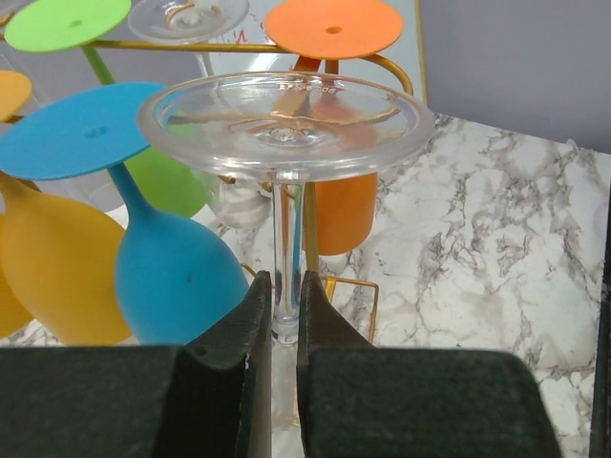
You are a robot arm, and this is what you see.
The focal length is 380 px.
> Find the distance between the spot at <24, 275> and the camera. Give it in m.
around 0.222 metres
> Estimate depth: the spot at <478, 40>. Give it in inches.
around 25.4 inches
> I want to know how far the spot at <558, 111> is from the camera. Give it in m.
around 0.660 metres
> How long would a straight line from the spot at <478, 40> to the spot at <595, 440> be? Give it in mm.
around 609 millimetres
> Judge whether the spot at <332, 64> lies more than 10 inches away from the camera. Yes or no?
no
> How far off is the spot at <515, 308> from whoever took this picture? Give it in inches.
around 18.0 inches
